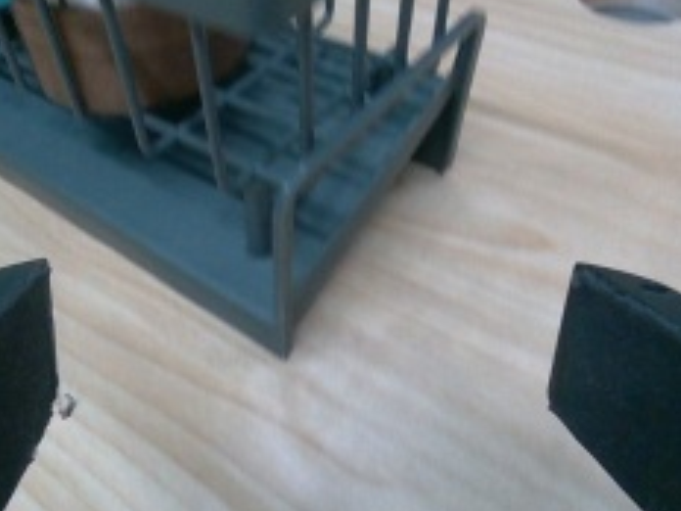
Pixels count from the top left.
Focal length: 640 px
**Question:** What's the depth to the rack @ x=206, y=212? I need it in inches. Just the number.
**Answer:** 7.3

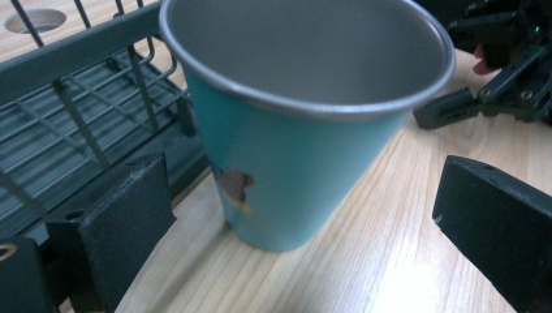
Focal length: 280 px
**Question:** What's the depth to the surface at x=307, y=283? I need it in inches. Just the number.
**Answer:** 5.7

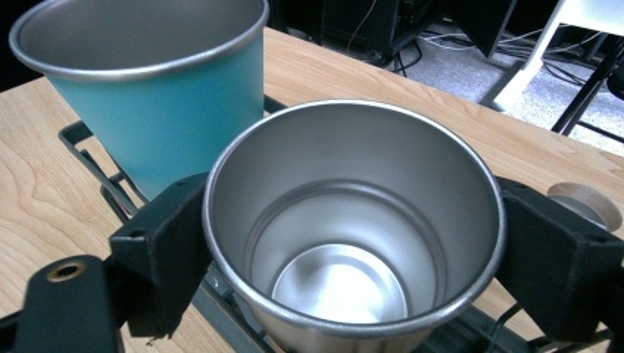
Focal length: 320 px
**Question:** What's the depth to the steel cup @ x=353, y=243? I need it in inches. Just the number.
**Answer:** 5.4

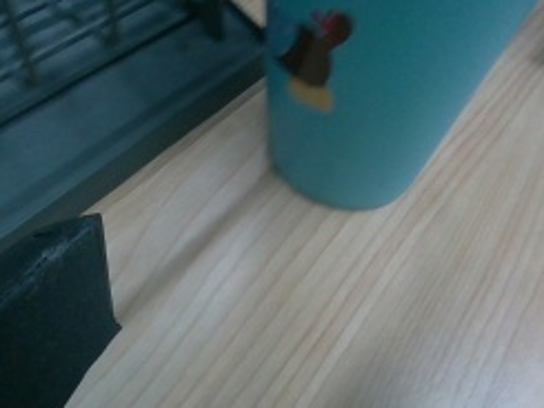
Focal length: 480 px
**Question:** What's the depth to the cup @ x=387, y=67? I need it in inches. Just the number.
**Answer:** 4.6

